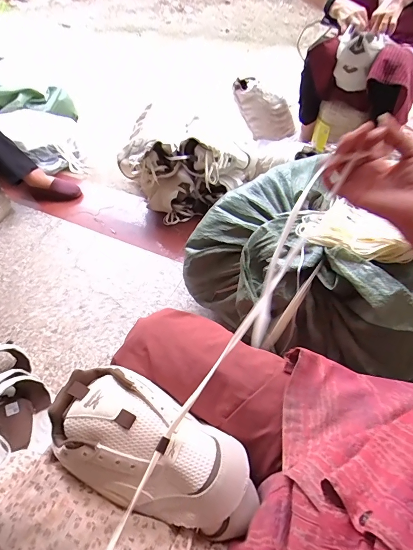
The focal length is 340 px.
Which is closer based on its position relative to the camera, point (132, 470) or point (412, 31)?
point (132, 470)

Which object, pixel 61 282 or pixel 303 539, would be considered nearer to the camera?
pixel 303 539

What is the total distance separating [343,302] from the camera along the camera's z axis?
0.68 meters

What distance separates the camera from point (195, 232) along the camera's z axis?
2.664 ft

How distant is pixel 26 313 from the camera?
3.360 feet

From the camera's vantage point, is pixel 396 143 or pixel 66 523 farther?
pixel 396 143

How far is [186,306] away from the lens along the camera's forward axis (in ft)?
3.22

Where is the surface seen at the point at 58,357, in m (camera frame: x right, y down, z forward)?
(-0.405, 0.224, 0.920)

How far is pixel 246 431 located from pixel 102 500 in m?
0.17

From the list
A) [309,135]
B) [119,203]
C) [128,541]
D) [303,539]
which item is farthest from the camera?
[309,135]

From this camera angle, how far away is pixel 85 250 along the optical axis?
117.0cm

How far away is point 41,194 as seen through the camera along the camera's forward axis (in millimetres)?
1321

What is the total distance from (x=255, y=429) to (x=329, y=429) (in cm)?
8.0

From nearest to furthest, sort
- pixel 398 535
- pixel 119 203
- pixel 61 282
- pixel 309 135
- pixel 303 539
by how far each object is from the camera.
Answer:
pixel 398 535
pixel 303 539
pixel 61 282
pixel 119 203
pixel 309 135

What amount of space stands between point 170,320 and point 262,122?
4.587ft

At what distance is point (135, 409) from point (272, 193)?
577 mm

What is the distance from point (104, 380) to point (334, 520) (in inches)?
10.48

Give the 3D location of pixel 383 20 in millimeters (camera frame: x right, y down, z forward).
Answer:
(562, -806, 1067)

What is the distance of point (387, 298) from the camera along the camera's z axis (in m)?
0.58

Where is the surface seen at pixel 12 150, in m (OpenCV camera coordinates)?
(-0.715, -0.459, 1.240)

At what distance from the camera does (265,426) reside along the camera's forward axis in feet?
1.24

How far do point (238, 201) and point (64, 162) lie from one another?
102.4cm

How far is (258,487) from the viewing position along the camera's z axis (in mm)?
369
